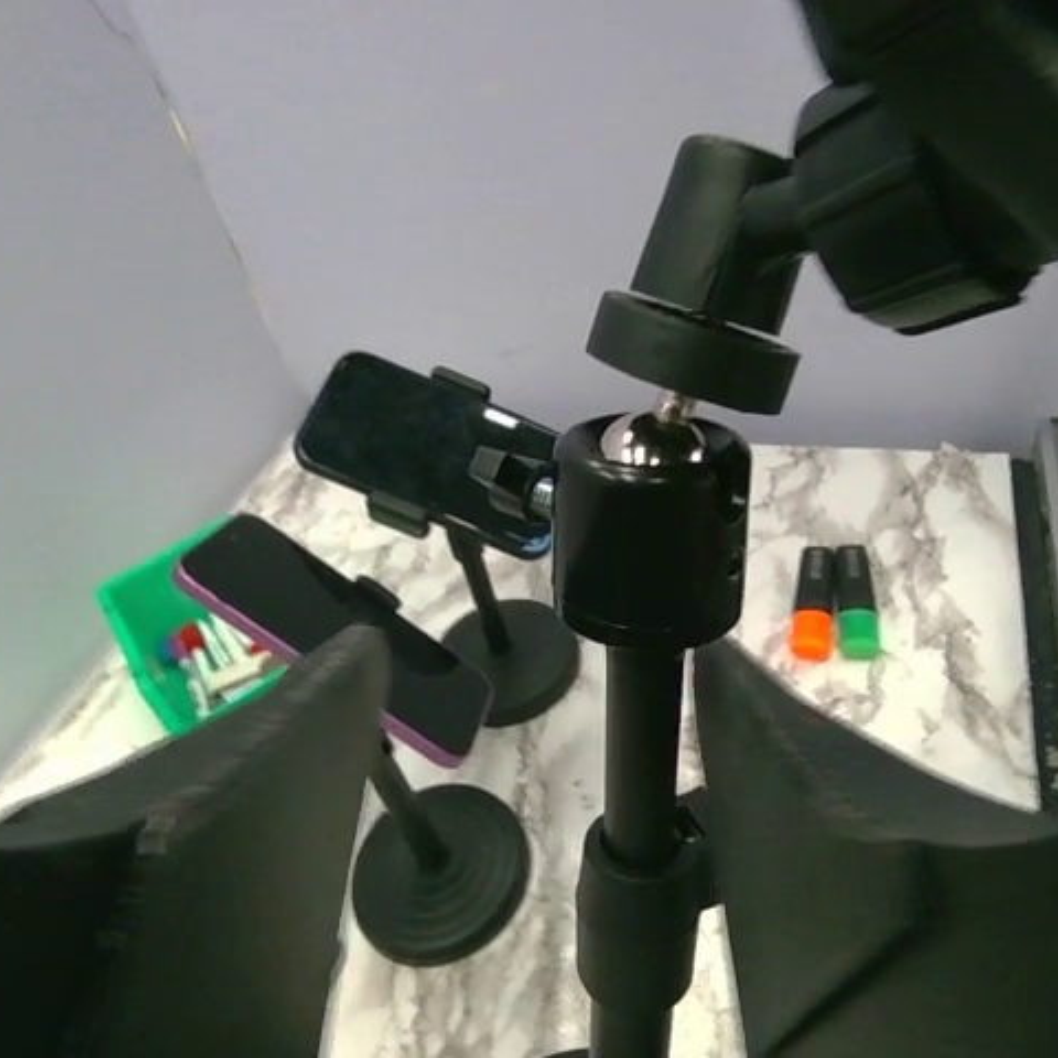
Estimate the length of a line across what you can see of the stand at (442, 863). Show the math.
Physical size ≈ 10.7 cm
Edge pixels: (422, 966), (458, 786)
Size in pixels = sqrt((458 - 422)^2 + (966 - 786)^2) = 184 px
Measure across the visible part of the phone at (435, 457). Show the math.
Physical size ≈ 7.6 cm
Edge pixels: (415, 508), (466, 386)
Size in pixels = sqrt((466 - 415)^2 + (508 - 386)^2) = 132 px
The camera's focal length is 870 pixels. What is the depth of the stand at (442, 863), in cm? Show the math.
Depth = focal length * physical size / size in pixels = 870 * 10.7 / 184 = 50.6 cm
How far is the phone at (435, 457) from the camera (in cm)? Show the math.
Depth = focal length * physical size / size in pixels = 870 * 7.6 / 132 = 50.1 cm
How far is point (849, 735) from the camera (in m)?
0.096
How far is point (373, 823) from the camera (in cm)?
55.2
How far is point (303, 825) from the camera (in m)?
0.100
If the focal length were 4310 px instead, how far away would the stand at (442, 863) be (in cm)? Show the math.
Depth = focal length * physical size / size in pixels = 4310 * 10.7 / 184 = 250.6 cm
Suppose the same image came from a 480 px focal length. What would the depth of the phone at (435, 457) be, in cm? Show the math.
Depth = focal length * physical size / size in pixels = 480 * 7.6 / 132 = 27.6 cm
